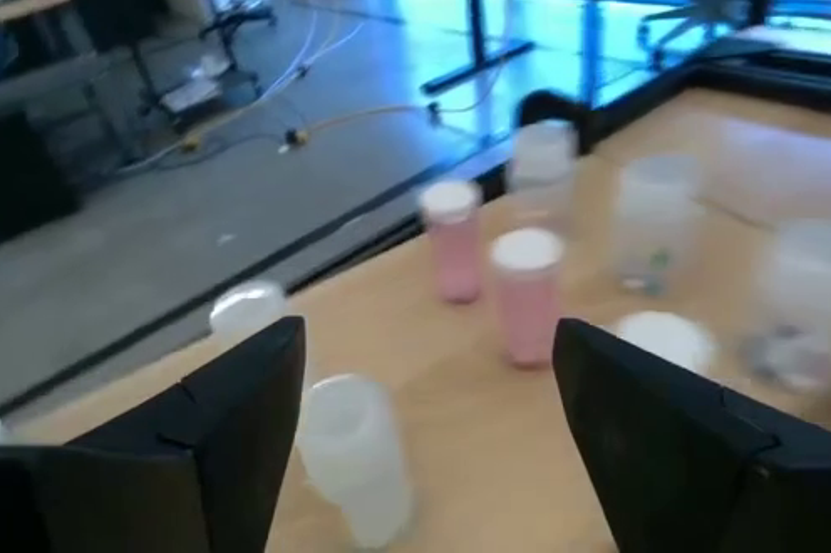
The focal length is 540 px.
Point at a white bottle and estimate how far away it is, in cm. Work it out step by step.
Location: (540, 173)
Opposite edges: (506, 173), (573, 179)
Apparent span = √((573 - 506)² + (179 - 173)²) = 67 px
Actual span ≈ 3.5 cm
Distance = focal length · actual span / apparent span = 540 · 3.5 / 67 = 28.2 cm
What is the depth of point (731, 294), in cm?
25.5
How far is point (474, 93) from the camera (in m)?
2.805
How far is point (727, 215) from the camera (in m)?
0.302
